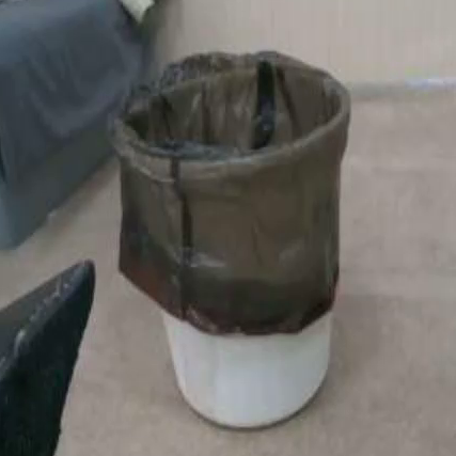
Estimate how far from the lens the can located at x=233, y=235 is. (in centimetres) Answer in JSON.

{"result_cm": 47.1}

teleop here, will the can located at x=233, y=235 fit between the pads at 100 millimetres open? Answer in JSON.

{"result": false}

